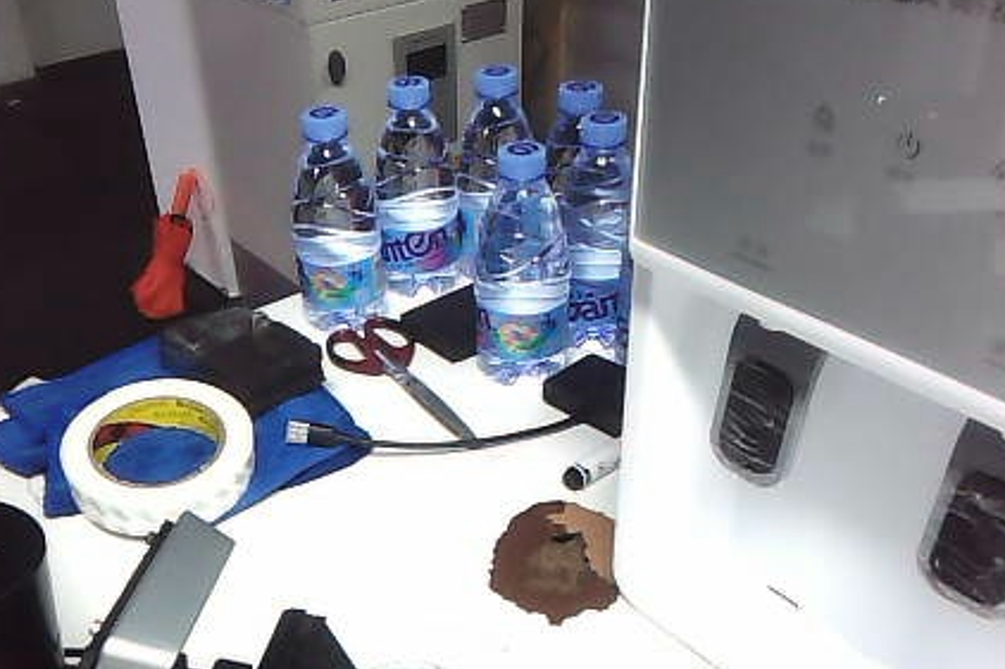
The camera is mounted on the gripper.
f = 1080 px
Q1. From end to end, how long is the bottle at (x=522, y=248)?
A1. 16.0 cm

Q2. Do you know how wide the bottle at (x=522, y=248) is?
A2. 6.2 cm

